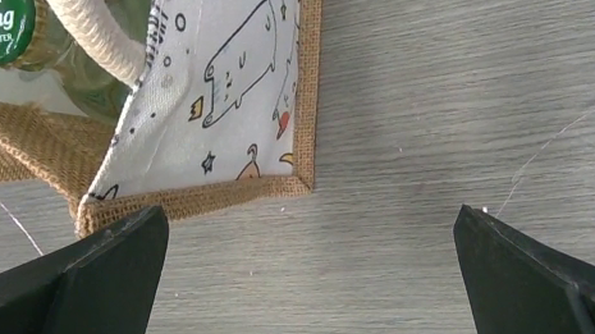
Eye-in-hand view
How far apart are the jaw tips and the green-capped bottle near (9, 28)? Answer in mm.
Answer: The gap is 98mm.
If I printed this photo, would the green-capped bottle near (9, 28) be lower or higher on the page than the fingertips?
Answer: In the photo, the green-capped bottle near (9, 28) appears higher than the fingertips.
